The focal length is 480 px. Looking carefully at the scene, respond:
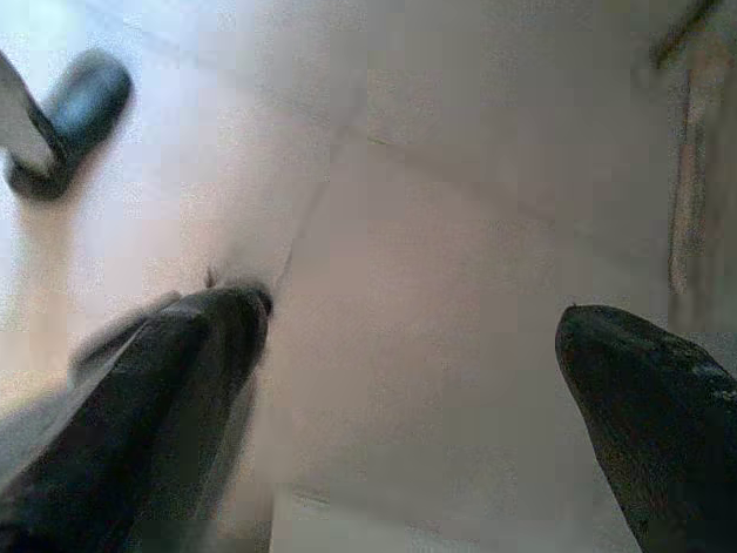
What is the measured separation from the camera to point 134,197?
56.5 centimetres

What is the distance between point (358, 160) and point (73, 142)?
0.33 metres

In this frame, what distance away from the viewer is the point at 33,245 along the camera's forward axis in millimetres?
557

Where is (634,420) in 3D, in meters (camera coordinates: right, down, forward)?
(0.042, 0.023, 0.075)

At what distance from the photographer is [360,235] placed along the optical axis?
1.950 ft

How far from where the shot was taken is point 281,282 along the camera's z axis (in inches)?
23.27

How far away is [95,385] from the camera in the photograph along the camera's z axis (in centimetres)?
6.1

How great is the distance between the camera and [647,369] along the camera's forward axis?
0.236ft

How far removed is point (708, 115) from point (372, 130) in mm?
454

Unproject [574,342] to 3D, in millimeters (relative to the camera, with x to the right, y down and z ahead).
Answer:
(41, 13, 94)

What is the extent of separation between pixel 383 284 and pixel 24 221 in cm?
43.3

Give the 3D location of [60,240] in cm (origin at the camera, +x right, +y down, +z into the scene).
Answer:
(-36.6, -4.3, 56.0)

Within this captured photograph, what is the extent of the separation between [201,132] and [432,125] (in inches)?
10.98

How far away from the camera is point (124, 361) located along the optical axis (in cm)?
6.5

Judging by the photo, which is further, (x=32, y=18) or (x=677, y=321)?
(x=677, y=321)

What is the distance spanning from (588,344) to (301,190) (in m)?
0.52

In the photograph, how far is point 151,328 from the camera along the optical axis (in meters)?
0.07

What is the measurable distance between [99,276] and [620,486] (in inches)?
24.14

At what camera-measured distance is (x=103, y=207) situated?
0.56 meters

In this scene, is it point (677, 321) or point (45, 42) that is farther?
point (677, 321)
